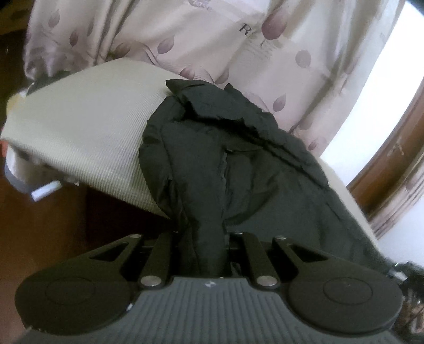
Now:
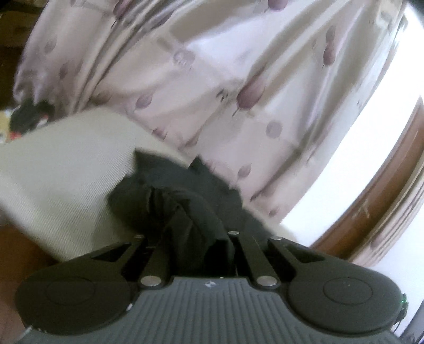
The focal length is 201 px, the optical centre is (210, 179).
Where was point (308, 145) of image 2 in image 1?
[339, 74]
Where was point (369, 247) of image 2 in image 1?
[405, 187]
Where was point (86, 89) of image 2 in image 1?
[103, 46]
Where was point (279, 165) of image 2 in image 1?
[313, 96]
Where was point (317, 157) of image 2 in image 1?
[349, 87]
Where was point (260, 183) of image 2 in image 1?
[297, 115]
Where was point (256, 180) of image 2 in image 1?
[291, 112]
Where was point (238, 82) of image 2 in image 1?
[260, 15]
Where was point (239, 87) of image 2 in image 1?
[262, 19]
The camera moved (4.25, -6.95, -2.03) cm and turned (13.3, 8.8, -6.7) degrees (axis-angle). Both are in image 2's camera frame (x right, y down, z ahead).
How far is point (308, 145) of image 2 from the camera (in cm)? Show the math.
In image 1: (339, 74)
Lens distortion: too large to triangulate
Depth by eye ≈ 81.3 cm
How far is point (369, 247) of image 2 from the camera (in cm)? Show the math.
In image 1: (405, 187)
Lens distortion: too large to triangulate
Depth by eye ≈ 120.8 cm
